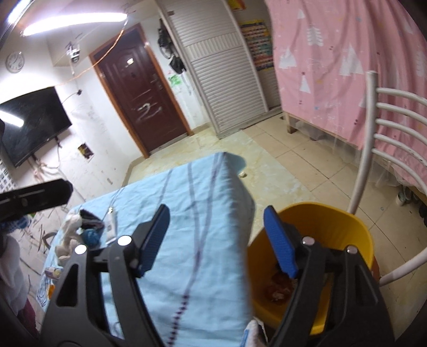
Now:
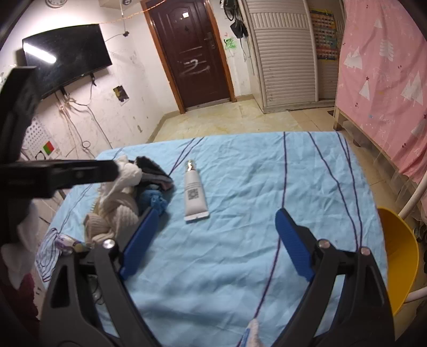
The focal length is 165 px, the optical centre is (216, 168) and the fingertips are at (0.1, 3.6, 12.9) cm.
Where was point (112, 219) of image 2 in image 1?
[68, 247]
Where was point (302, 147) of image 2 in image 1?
[178, 179]
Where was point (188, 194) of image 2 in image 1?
[107, 228]
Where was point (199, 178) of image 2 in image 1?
[115, 217]
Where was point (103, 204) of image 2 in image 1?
[63, 239]
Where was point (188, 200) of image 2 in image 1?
[107, 232]
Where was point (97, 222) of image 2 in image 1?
[60, 249]
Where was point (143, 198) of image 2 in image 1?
[84, 234]
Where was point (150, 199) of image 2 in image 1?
[87, 234]
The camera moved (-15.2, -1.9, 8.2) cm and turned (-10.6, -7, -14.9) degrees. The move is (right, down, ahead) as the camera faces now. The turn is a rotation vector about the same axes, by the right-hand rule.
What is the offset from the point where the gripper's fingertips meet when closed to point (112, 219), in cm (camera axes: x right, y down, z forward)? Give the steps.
In image 1: (68, 247)
Lens distortion: too large to triangulate
Estimated depth ≈ 14.2 cm
Right of the camera ≈ -11.0 cm
Down from the camera ≈ 5.4 cm
Offset = (right, down, depth) - fingertips = (-11.0, 5.4, 14.2) - (0.1, 3.6, 12.9) = (-11.1, 1.8, 1.3) cm
Between the fingers? no
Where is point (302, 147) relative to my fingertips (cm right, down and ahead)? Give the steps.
In image 1: (178, 179)
Lens distortion: too large to triangulate
Estimated depth ≈ 21.3 cm
Right of the camera ≈ 12.4 cm
Down from the camera ≈ -3.0 cm
Offset = (right, down, depth) - fingertips = (12.4, -3.0, 21.3) - (0.1, 3.6, 12.9) = (12.3, -6.6, 8.4) cm
Between the fingers? no
